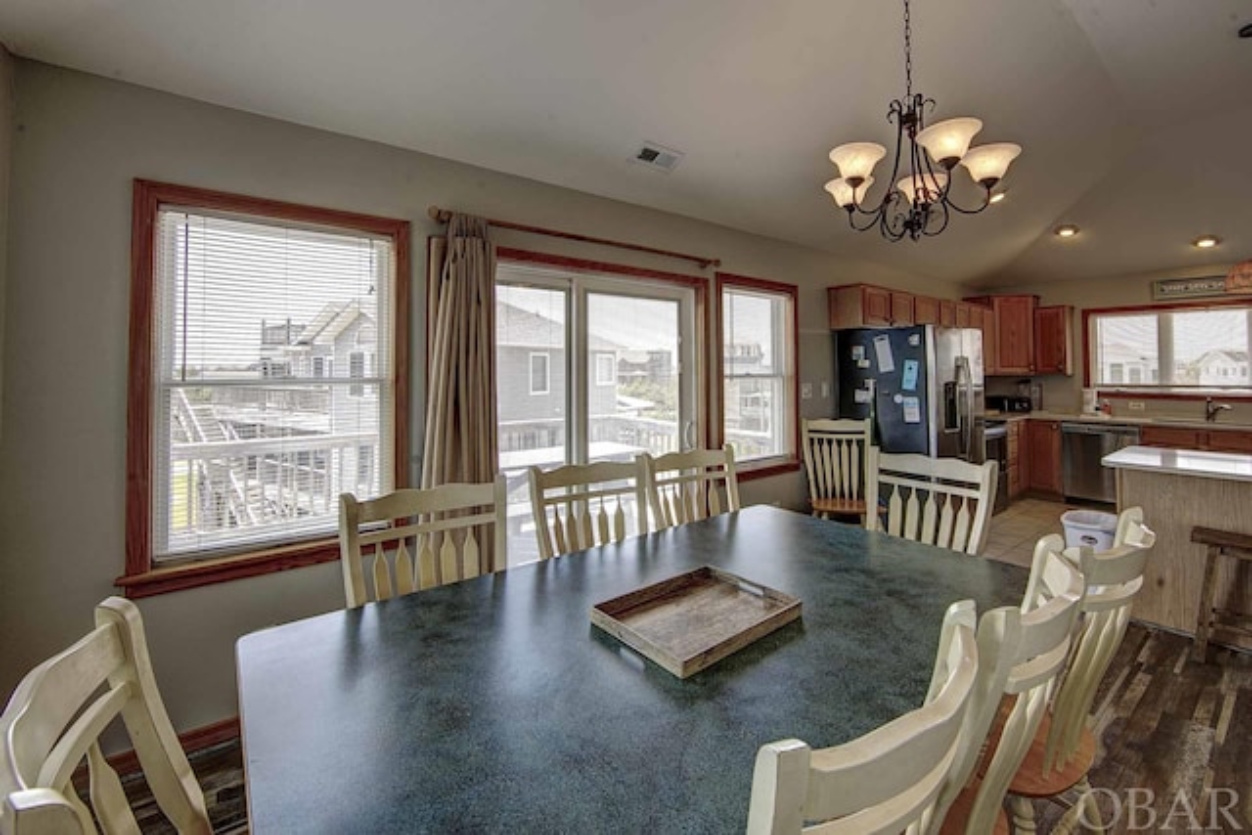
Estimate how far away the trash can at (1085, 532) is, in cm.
339.8
